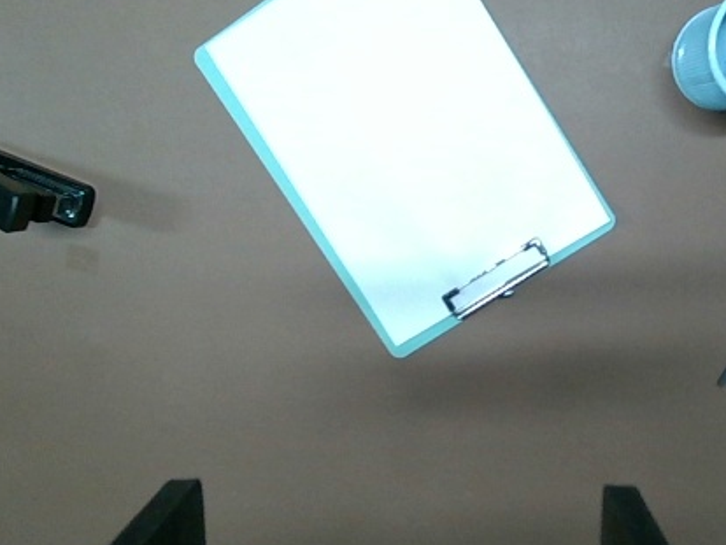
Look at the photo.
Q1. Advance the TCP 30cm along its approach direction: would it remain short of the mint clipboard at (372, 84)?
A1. Yes.

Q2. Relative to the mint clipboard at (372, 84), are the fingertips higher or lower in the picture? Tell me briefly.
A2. In the picture, the fingertips appear lower than the mint clipboard at (372, 84).

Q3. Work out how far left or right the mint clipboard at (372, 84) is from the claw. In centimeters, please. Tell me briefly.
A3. 5.1cm to the left, approximately.

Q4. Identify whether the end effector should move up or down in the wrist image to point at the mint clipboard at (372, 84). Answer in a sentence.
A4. Shift up.

